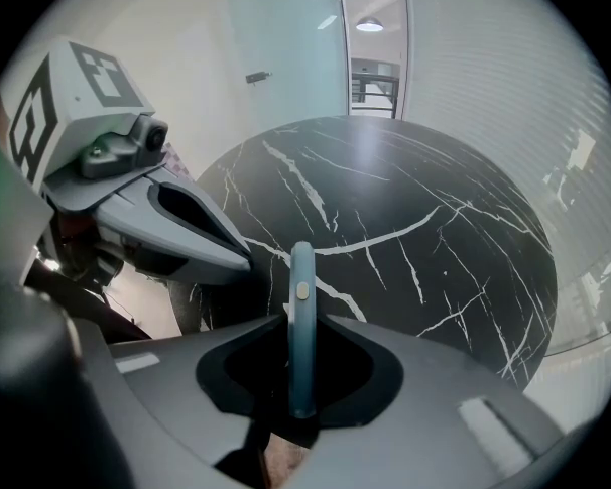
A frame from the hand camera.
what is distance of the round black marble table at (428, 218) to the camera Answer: 15.1 cm
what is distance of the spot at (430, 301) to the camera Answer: 10.3 cm
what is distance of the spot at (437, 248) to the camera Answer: 12.8 cm
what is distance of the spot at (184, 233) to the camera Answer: 7.4 cm
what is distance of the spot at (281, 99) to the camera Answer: 107.5 cm
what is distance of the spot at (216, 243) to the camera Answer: 9.3 cm
